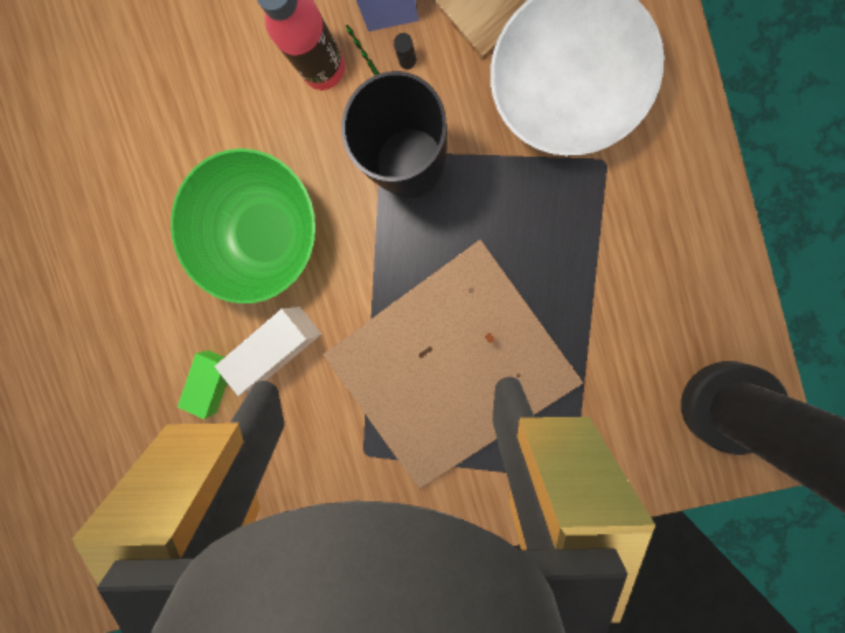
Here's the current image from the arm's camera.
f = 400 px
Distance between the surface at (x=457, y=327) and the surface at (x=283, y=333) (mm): 179
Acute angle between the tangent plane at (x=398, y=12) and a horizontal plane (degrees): 90
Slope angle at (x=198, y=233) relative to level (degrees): 54
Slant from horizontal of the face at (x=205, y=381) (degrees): 0
